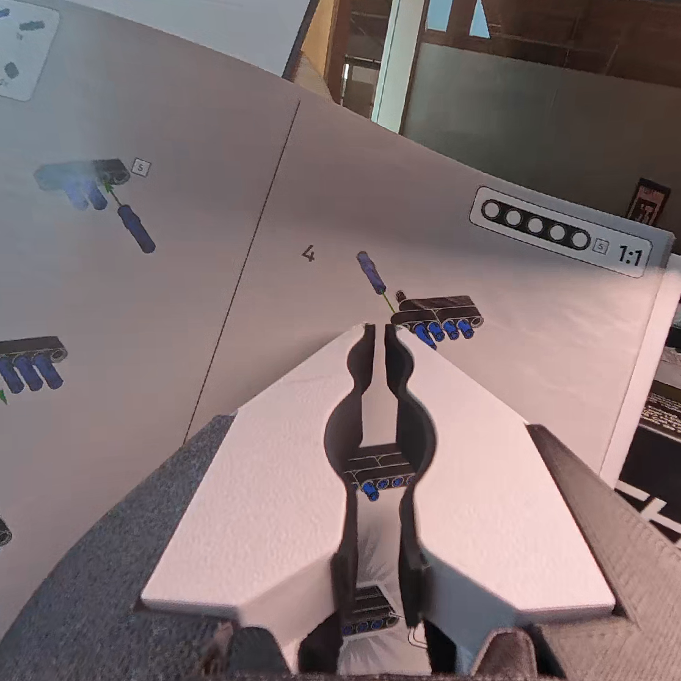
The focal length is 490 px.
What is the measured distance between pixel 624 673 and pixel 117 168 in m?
0.166

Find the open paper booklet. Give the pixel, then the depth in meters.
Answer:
(115, 325), 0.151 meters

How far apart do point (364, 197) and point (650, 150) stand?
351.9 centimetres

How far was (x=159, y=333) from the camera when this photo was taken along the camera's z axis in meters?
0.152

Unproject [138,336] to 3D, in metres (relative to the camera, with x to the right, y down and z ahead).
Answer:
(-0.058, 0.000, 0.151)

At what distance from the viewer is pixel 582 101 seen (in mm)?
3025

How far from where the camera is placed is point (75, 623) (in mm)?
62

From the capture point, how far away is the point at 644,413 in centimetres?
16.4

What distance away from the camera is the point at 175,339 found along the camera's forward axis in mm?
152

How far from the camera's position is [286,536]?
72 millimetres

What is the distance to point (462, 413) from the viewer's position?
9.5cm

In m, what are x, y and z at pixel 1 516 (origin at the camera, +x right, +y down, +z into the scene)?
(-0.093, 0.050, 0.143)

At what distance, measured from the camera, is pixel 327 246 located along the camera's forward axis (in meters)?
0.160

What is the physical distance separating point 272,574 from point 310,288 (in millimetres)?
104
